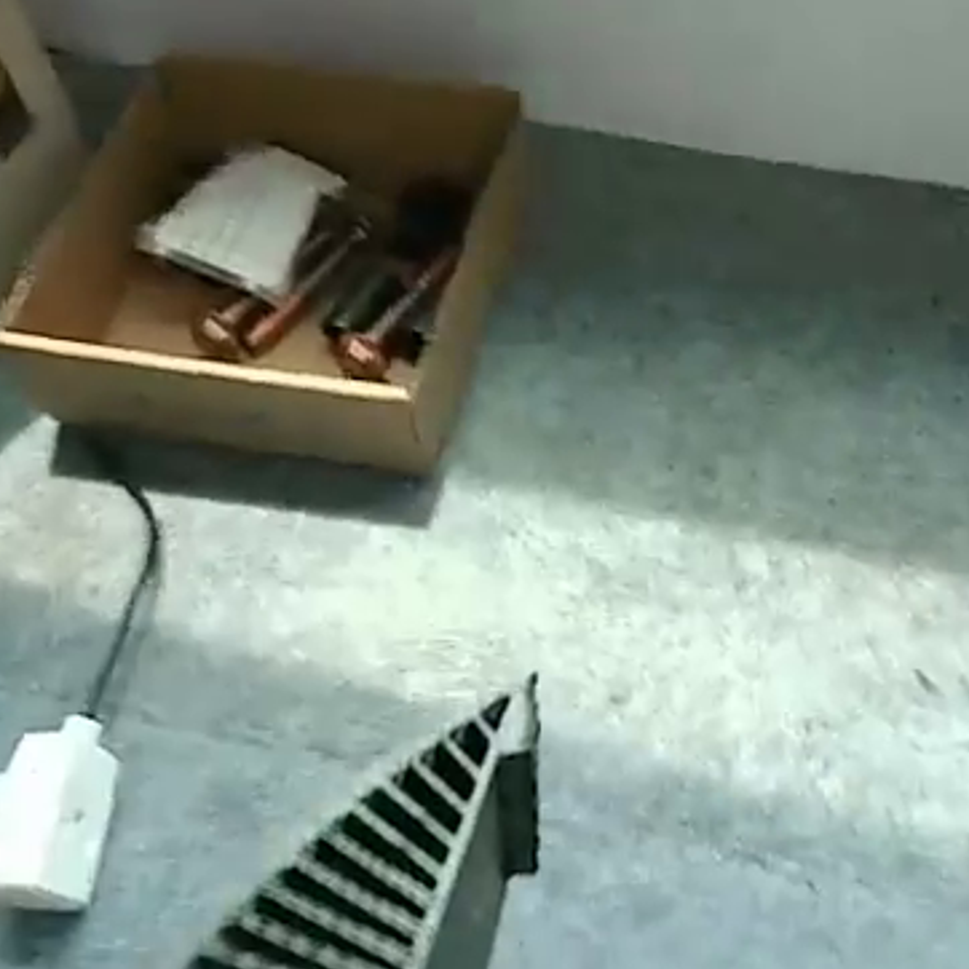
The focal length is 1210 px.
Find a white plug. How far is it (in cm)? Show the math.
Location: (44, 809)
Opposite edges: (5, 771), (90, 898)
Size in the image = √((90 − 5)² + (898 − 771)²) = 153 px
True size ≈ 4.5 cm
Depth = focal length × true size / size in the image = 1210 × 4.5 / 153 = 35.6 cm
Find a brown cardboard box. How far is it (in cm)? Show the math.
Location: (97, 319)
Opposite edges: (58, 223), (492, 286)
Size in the image = √((492 − 58)² + (286 − 223)²) = 439 px
True size ≈ 15.9 cm
Depth = focal length × true size / size in the image = 1210 × 15.9 / 439 = 43.8 cm
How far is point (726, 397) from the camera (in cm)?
44.6
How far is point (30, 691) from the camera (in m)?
0.401
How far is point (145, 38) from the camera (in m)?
0.532
